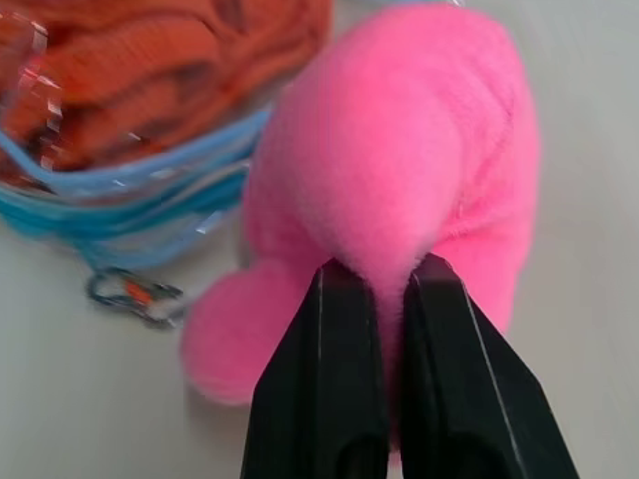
the spot at x=287, y=355 depth estimate:
3 in
distance from the spot at x=260, y=256 to the spot at x=390, y=18:
2 in
deeper object, the spot at x=386, y=245 vs the spot at x=260, y=256:
the spot at x=260, y=256
nearer to lens (the spot at x=294, y=280 / the spot at x=477, y=364):
the spot at x=477, y=364
measured distance the spot at x=294, y=280 to the spot at x=386, y=245:
1 in
distance from camera to the spot at x=390, y=18:
4 in
straight-line distance the spot at x=287, y=355 to the spot at x=409, y=209:
1 in
